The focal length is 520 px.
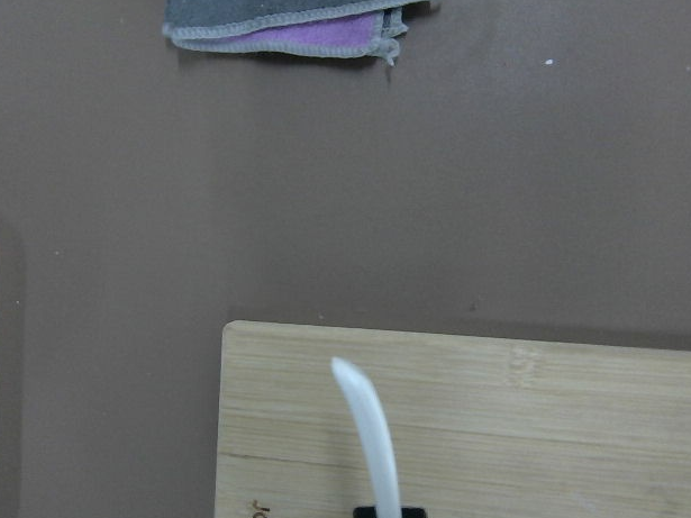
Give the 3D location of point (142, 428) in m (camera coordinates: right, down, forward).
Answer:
(-0.110, 0.092, 0.282)

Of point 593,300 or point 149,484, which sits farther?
point 149,484

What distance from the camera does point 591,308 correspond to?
248 mm

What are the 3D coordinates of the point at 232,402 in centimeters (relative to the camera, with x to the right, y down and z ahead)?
(-5.6, 7.1, 25.7)

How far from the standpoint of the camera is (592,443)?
23.3 centimetres

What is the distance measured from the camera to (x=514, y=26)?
9.84 inches

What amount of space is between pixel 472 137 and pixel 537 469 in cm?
15.8

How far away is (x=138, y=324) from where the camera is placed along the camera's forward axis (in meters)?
0.281

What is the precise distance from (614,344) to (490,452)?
3.06 inches

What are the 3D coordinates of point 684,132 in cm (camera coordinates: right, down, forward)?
(15.8, -5.9, 24.0)

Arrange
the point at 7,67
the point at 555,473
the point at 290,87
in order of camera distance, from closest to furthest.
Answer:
the point at 555,473 → the point at 290,87 → the point at 7,67

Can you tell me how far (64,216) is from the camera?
28.6cm

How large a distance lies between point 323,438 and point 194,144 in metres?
0.164

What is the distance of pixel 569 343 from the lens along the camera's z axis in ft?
0.818

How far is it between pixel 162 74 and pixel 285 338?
0.155 m

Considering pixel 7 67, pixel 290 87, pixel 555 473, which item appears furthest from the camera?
pixel 7 67

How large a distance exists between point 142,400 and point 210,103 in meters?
0.163

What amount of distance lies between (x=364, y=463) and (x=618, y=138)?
0.195m

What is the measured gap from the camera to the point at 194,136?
27.4 centimetres

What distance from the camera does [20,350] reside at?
29.1 cm

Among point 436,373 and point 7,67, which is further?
point 7,67

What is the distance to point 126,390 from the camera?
0.283 m

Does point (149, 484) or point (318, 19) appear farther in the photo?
point (149, 484)
